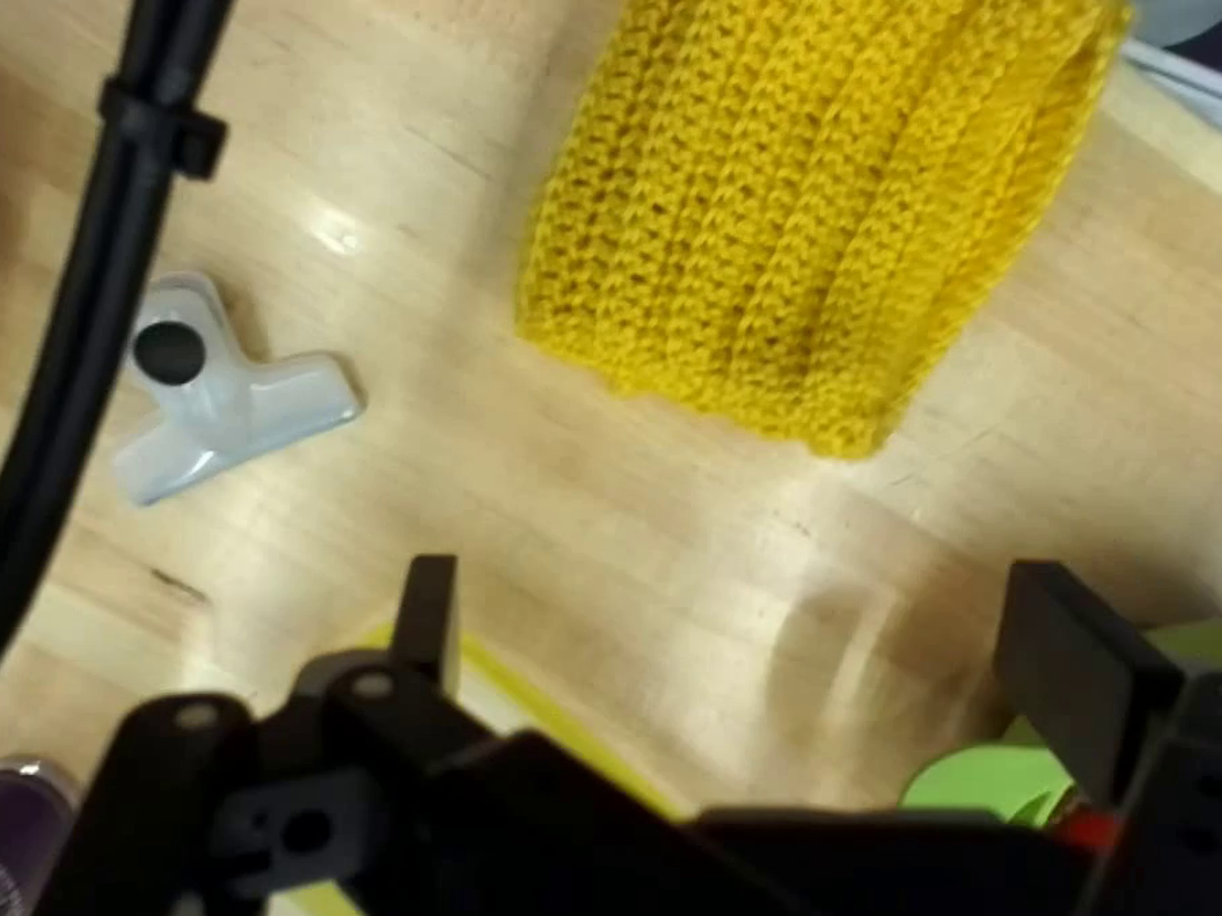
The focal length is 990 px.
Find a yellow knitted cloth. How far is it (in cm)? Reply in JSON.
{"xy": [817, 153], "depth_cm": 30.0}
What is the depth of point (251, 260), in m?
0.349
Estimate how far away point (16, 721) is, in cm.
38.4
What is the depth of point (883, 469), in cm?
37.7
